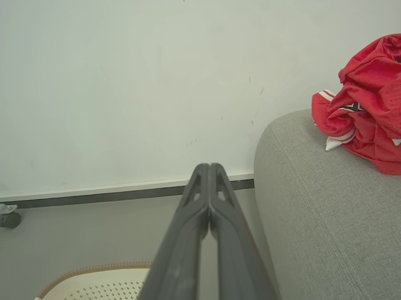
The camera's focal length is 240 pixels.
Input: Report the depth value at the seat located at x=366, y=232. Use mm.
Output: About 231 mm.
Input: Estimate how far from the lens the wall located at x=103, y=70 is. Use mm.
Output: About 674 mm.
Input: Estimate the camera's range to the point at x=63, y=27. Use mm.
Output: About 631 mm.
